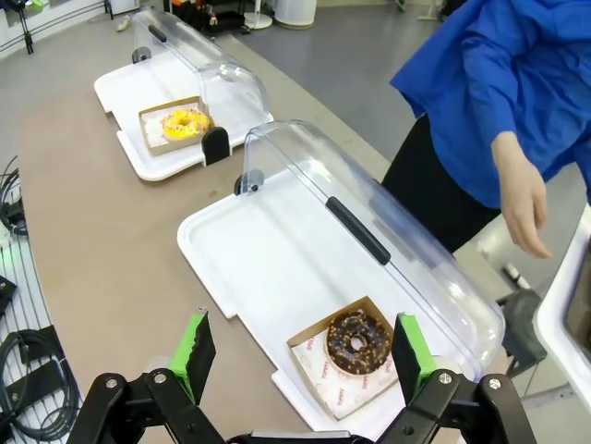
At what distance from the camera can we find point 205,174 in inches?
24.05

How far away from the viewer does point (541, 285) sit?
1.669 m

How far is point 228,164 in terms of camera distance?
63.1 cm

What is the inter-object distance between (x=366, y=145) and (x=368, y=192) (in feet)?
5.809

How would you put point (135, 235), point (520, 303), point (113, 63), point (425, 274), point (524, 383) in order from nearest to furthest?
point (425, 274) → point (135, 235) → point (520, 303) → point (524, 383) → point (113, 63)

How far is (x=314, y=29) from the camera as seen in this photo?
9.851 feet

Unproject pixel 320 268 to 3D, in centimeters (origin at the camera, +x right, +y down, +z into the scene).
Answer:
(4.0, 6.3, 53.1)

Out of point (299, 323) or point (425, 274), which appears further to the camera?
point (299, 323)

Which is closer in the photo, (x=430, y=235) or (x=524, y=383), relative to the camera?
(x=430, y=235)

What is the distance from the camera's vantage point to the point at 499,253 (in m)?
1.766

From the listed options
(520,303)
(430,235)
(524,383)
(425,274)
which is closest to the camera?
(425,274)

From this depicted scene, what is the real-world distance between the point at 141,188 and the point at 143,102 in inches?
10.68

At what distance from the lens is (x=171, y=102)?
2.187 feet

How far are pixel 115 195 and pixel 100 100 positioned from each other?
0.328m

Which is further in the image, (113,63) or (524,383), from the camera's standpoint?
(113,63)

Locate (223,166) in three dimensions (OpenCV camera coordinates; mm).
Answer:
(-141, -120, 628)

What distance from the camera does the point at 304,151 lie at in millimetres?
418

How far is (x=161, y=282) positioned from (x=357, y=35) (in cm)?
342.9

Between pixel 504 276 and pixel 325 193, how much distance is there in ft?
5.890

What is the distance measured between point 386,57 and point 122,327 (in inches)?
127.07

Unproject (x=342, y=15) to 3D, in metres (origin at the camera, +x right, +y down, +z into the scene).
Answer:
(0.546, -2.522, 3.357)

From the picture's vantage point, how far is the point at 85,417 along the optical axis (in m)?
0.070

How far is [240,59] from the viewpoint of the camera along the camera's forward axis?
2.451m
